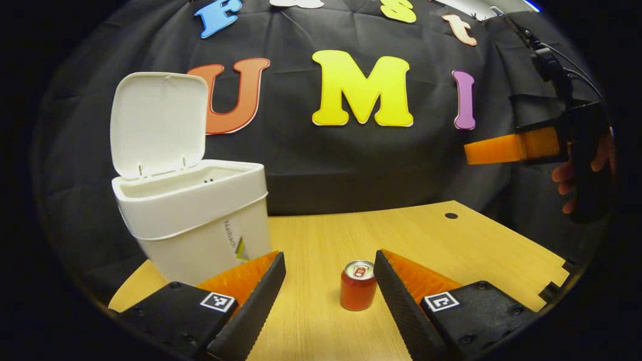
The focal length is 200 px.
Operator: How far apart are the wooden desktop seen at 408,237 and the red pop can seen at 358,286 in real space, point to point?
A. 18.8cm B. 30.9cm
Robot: B
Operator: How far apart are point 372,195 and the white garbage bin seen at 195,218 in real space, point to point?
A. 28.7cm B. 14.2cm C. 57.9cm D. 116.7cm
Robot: C
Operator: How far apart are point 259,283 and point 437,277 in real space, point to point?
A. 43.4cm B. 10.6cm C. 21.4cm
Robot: B
